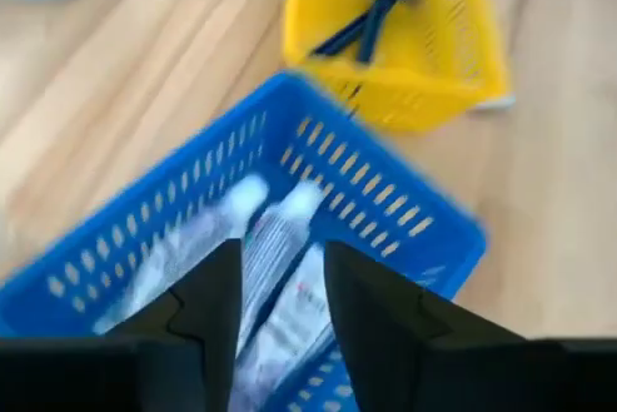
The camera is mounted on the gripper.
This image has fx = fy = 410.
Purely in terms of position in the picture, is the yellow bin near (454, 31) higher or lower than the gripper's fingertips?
In the picture, the yellow bin near (454, 31) appears higher than the gripper's fingertips.
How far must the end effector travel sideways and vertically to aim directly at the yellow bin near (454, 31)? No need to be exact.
Go 11 centimeters right and 6 centimeters up.
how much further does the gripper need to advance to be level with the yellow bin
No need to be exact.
It's 16 centimeters.
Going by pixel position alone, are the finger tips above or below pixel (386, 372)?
The finger tips appear above pixel (386, 372) in the photo.
